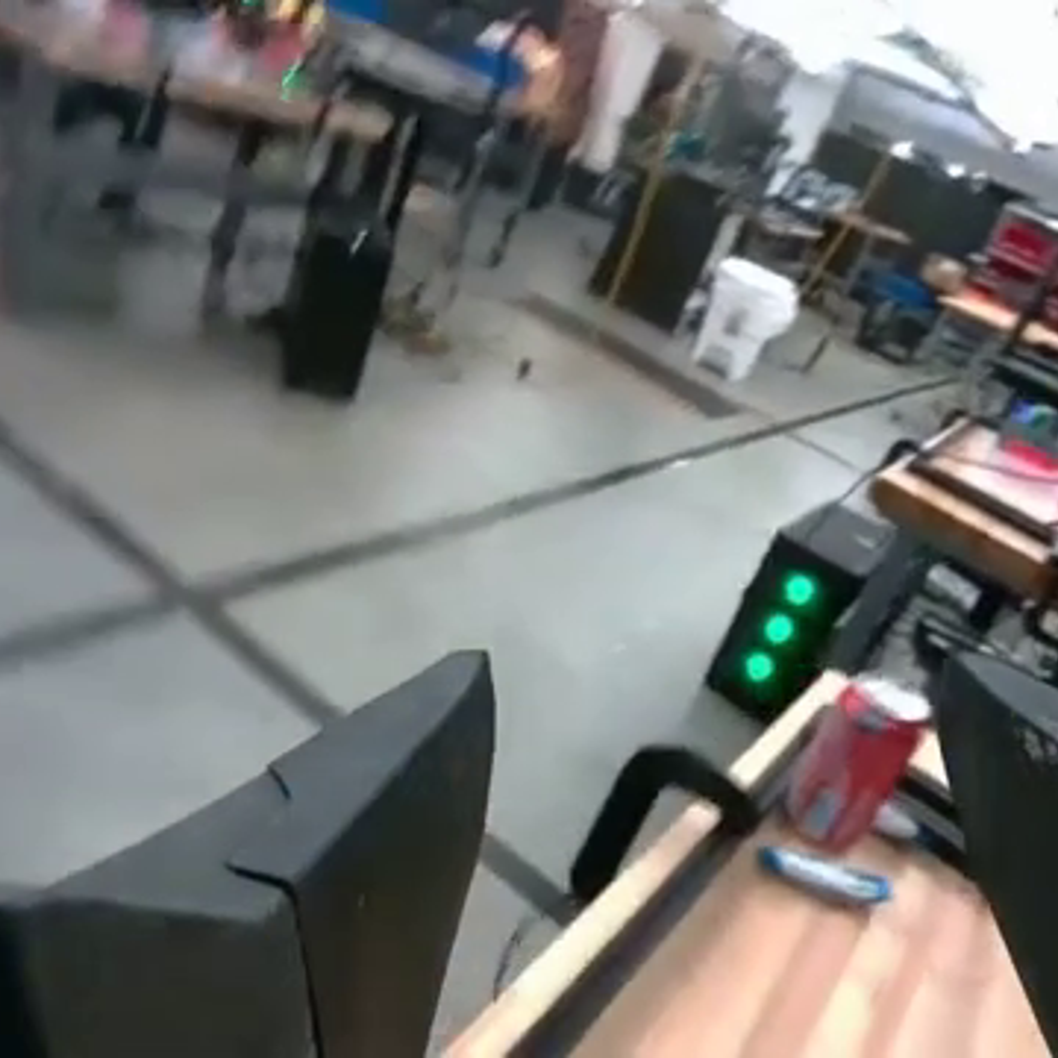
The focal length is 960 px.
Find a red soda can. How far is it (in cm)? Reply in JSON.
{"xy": [847, 774], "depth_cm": 66.9}
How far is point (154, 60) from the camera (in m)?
2.811
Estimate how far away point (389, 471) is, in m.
2.995
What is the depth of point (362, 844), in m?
0.066
